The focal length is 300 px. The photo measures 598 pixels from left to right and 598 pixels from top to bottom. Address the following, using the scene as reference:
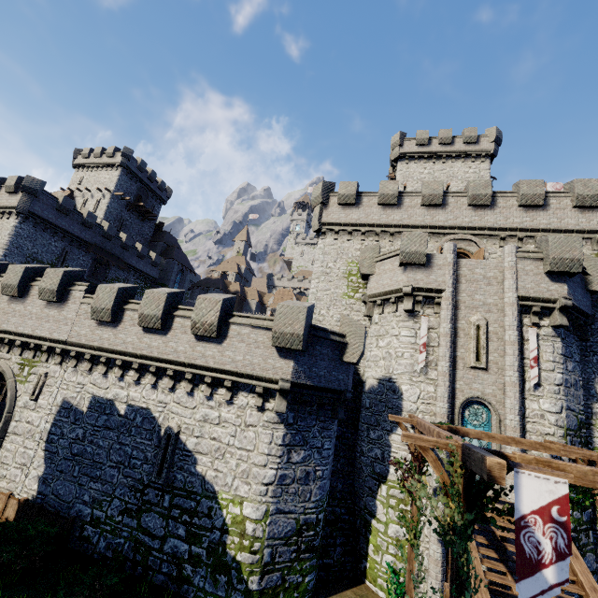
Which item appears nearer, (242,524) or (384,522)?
(242,524)

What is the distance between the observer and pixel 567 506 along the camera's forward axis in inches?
201

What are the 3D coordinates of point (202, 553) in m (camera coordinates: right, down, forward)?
(-3.77, 9.93, 11.66)

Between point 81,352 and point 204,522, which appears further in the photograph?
point 81,352

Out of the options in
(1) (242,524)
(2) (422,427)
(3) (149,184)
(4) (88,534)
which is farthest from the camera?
(3) (149,184)

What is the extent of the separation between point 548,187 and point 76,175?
95739 mm

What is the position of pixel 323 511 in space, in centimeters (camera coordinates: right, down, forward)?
(113, 969, 1363)

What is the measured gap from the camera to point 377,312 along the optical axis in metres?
18.5

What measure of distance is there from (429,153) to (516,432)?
3178cm

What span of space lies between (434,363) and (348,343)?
4999 millimetres

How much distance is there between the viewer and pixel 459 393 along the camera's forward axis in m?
14.7

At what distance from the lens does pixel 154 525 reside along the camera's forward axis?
12.4 metres

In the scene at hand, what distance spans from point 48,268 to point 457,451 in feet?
68.7

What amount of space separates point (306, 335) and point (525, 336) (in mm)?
11187

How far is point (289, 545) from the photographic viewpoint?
11945 mm

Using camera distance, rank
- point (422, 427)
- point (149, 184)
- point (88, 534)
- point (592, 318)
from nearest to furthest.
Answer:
point (422, 427) < point (88, 534) < point (592, 318) < point (149, 184)

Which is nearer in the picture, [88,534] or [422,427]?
[422,427]

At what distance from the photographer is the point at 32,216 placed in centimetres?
3081

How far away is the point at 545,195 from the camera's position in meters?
19.6

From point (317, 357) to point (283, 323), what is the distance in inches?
89.7

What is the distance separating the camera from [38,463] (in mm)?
14484

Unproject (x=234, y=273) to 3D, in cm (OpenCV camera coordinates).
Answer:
(-1484, -596, 6931)

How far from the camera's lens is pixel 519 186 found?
1973 centimetres
